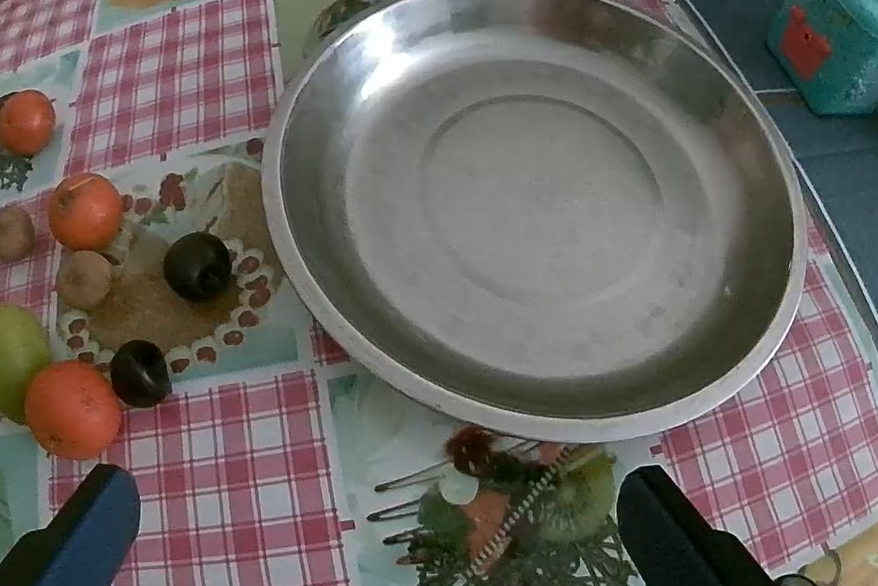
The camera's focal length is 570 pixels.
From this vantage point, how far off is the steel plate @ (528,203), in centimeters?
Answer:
About 24.1 centimeters from the camera.
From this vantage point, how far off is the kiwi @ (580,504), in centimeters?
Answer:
About 18.7 centimeters from the camera.
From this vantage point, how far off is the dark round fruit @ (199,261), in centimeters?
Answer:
About 21.8 centimeters from the camera.
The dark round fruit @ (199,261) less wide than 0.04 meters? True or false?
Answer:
true
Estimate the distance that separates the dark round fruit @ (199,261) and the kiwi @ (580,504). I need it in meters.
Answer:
It comes to 0.172 meters.
